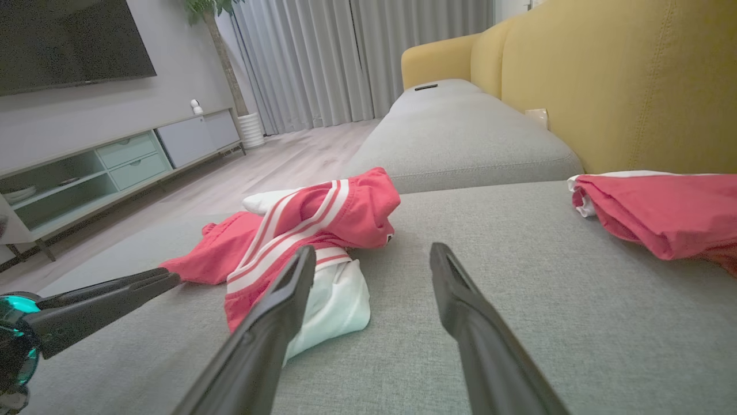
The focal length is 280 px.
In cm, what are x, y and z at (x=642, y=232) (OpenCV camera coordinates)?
(20.7, 0.2, 20.8)

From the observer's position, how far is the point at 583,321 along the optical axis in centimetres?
18.7

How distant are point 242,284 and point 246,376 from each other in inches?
7.68

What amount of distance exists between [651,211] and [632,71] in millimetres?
413

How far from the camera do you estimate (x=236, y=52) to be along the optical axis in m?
3.63

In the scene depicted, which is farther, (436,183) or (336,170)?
(336,170)

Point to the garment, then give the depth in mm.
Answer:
(322, 218), 236 mm

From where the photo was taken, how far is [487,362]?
6.4 cm

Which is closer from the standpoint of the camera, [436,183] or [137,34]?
[436,183]

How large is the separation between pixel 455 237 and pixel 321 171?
1.82m

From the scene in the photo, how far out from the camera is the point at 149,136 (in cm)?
207.0

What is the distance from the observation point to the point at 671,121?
438 millimetres

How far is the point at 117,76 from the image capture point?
210.6cm

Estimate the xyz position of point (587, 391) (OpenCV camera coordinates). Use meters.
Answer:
(0.121, 0.089, 0.153)

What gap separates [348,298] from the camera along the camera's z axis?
8.47 inches

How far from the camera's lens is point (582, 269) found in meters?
0.23

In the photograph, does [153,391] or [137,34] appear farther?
[137,34]

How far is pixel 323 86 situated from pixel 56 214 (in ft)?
9.89
